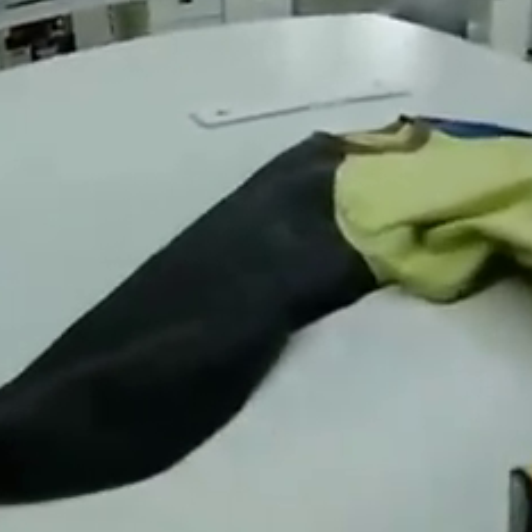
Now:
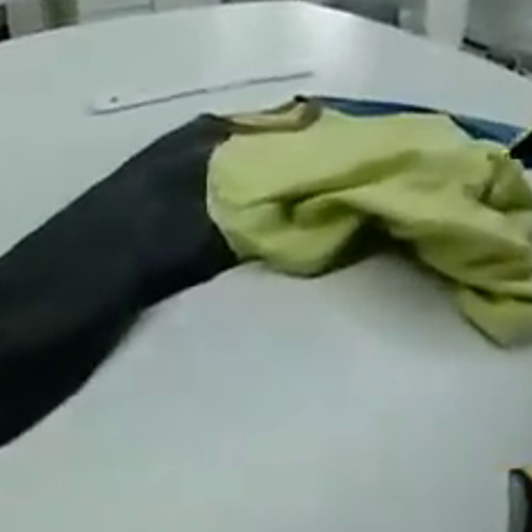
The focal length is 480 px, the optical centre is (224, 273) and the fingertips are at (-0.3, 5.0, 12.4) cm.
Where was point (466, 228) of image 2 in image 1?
out of view
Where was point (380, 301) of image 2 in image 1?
[509, 326]
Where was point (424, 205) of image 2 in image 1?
out of view
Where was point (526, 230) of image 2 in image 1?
out of view
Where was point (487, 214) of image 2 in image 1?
out of view
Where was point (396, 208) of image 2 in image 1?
[524, 236]
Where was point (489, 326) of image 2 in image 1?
out of view
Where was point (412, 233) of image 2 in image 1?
out of view
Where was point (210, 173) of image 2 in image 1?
[337, 195]
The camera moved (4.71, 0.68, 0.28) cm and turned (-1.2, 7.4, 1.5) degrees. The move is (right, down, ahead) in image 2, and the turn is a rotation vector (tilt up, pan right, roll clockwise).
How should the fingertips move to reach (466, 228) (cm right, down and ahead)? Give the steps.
Match in image 1: out of view, so can't triangulate
Depth by eye ≈ 23.9 cm
Right of the camera ≈ 13.3 cm
Down from the camera ≈ -2.5 cm
From the fingertips = (right, down, depth) − fingertips = (13.3, -2.5, 23.9) − (-0.3, 5.0, 12.4) = (13.6, -7.5, 11.5) cm
Is that point where the fingertips would close? no
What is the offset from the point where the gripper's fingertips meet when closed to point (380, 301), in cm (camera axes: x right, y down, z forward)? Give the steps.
Match in image 1: (509, 326)
Lens distortion: too large to triangulate
Depth by eye ≈ 26.0 cm
Right of the camera ≈ 8.8 cm
Down from the camera ≈ 1.6 cm
From the fingertips = (right, down, depth) − fingertips = (8.8, 1.6, 26.0) − (-0.3, 5.0, 12.4) = (9.1, -3.4, 13.6) cm
Is that point where the fingertips would close? no
